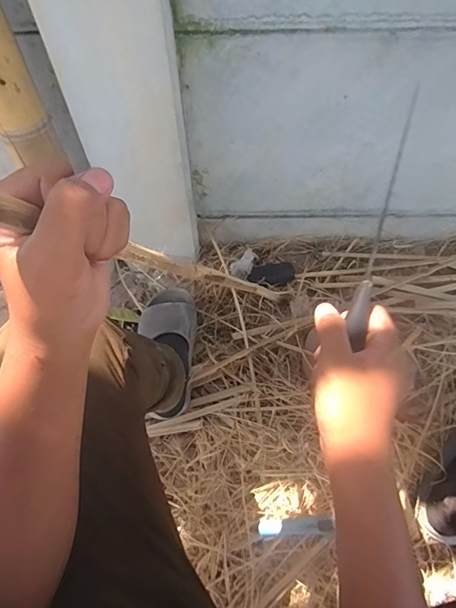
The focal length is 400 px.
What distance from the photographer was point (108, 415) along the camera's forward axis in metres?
0.364

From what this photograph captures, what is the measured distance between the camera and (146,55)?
0.580 m

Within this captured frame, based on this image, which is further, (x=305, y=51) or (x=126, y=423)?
(x=305, y=51)

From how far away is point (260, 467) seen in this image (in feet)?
2.404

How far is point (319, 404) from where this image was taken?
0.974 feet

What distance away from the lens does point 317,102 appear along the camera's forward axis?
693mm

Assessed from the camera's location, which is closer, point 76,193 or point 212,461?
point 76,193

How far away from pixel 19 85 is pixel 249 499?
750 millimetres

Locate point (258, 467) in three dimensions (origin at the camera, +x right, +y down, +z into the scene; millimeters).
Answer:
(55, 298, 734)

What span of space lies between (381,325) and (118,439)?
0.828ft

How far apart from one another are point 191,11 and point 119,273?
0.577 metres

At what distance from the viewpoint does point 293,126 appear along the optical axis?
28.79 inches

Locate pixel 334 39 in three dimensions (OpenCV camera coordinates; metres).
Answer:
(0.166, -0.411, 0.610)

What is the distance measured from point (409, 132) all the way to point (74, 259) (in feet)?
2.444

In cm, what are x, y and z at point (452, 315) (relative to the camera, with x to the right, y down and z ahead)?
(48.0, 2.5, 84.8)

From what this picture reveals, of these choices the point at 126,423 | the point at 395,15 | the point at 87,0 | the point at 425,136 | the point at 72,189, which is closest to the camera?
the point at 72,189

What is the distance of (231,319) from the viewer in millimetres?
944

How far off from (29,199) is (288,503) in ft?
2.171

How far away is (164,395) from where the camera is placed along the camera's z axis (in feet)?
2.206

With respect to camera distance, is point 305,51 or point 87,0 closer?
point 87,0

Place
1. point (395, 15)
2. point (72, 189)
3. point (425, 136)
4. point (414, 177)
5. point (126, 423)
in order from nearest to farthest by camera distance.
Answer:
point (72, 189) → point (126, 423) → point (395, 15) → point (425, 136) → point (414, 177)

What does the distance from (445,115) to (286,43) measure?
32.4 centimetres

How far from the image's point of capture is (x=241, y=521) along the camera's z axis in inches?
26.86
